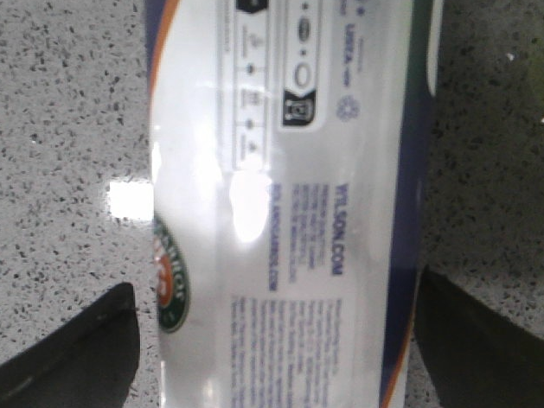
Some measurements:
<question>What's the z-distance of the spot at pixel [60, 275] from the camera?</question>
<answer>around 178 millimeters</answer>
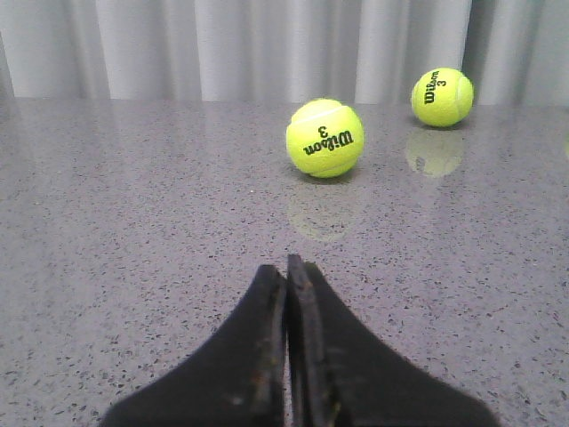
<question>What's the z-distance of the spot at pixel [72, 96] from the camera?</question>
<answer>around 685 millimeters</answer>
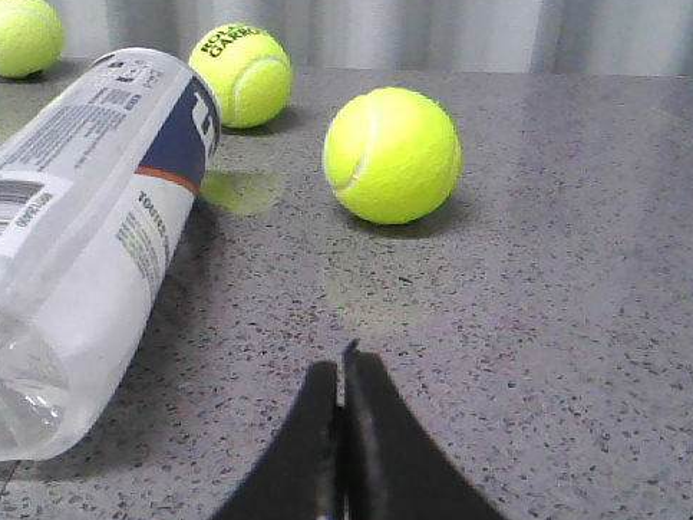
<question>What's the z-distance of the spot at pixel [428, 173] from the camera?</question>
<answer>around 323 millimeters</answer>
